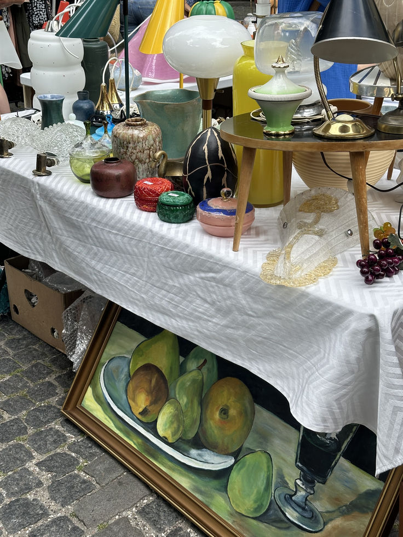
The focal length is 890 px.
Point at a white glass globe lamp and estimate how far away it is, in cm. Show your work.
Location: (205, 52)
Edge pixels: (203, 127), (206, 15)
Apparent span = √((206 - 203)² + (127 - 15)²) = 112 px
True span ≈ 31.0 cm
Distance = focal length · true span / apparent span = 890 · 31.0 / 112 = 246.3 cm
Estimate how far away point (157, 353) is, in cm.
262.8
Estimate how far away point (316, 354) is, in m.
2.10
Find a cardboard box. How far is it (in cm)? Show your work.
Location: (36, 302)
Edge pixels: (6, 260), (64, 352)
Apparent span = √((64 - 6)² + (352 - 260)²) = 109 px
True span ≈ 39.8 cm
Distance = focal length · true span / apparent span = 890 · 39.8 / 109 = 325.0 cm
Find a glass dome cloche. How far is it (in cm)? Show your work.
Location: (292, 49)
Edge pixels: (277, 14), (316, 114)
Apparent span = √((316 - 277)² + (114 - 14)²) = 107 px
True span ≈ 26.8 cm
Distance = focal length · true span / apparent span = 890 · 26.8 / 107 = 222.9 cm
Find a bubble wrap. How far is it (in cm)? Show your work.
Location: (80, 325)
Edge pixels: (73, 370), (91, 291)
Apparent span = √((91 - 73)² + (370 - 291)²) = 81 px
True span ≈ 27.5 cm
Distance = focal length · true span / apparent span = 890 · 27.5 / 81 = 302.2 cm
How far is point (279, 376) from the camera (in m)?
2.20
